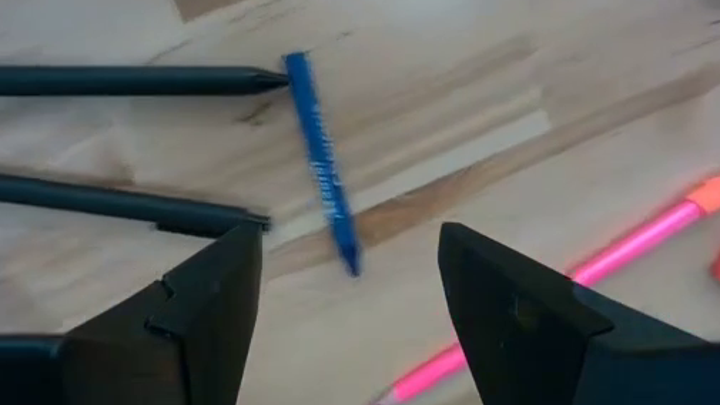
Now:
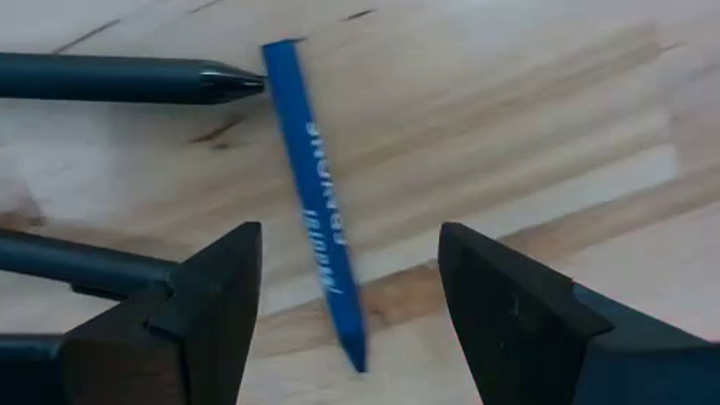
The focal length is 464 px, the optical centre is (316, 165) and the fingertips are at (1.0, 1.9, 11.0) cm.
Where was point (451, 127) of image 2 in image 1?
[406, 104]
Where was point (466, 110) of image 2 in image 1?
[416, 92]
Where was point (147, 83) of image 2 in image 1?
[212, 83]
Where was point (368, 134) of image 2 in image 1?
[354, 110]
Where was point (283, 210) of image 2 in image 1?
[298, 164]
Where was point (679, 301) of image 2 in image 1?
[558, 216]
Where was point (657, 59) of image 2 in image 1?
[532, 55]
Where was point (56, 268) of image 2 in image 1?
[145, 214]
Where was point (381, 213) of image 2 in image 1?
[365, 163]
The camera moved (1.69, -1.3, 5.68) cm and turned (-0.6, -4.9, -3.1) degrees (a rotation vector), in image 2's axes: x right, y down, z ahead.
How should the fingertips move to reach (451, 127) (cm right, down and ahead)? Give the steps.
Same point in image 1: (406, 104)
Lens distortion: small
With the camera's turn undone = (406, 104) rotated by (0.6, 4.9, 3.1) degrees = (452, 104)
Parallax in y = 104 - 127 = -23 px
Pixels from centre = 104 - 165 = -61 px
Depth = (focal length × move down - pixels from centre × move ahead) / parallax = (464 × (-1.3) - (-61) × 5.68) / (-23) = (-603.2 - (-346.48)) / (-23) = -256.72 / (-23) = 11.2 cm
Right of the camera = (x - centre x) × depth / focal length = (451 - 316) × 11.2 / 464 = 3.3 cm
Down from the camera = (y - centre y) × depth / focal length = (127 - 165) × 11.2 / 464 = -0.9 cm
From the fingertips = (right, down, depth) - fingertips = (3.3, -0.9, 11.2) - (1.0, 1.9, 11.0) = (2.3, -2.8, 0.2) cm
Between the fingers? no
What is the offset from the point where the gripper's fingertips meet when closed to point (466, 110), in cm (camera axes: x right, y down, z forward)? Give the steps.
Same point in image 1: (416, 92)
Lens distortion: small
With the camera's turn undone = (416, 92) rotated by (0.6, 4.9, 3.1) degrees = (463, 92)
Parallax in y = 92 - 110 = -18 px
Pixels from centre = 92 - 165 = -73 px
Depth = (focal length × move down - pixels from centre × move ahead) / parallax = (464 × (-1.3) - (-73) × 5.68) / (-18) = (-603.2 - (-414.64)) / (-18) = -188.56 / (-18) = 10.5 cm
Right of the camera = (x - centre x) × depth / focal length = (466 - 316) × 10.5 / 464 = 3.4 cm
Down from the camera = (y - centre y) × depth / focal length = (110 - 165) × 10.5 / 464 = -1.2 cm
From the fingertips = (right, down, depth) - fingertips = (3.4, -1.2, 10.5) - (1.0, 1.9, 11.0) = (2.4, -3.1, -0.5) cm
Between the fingers? no
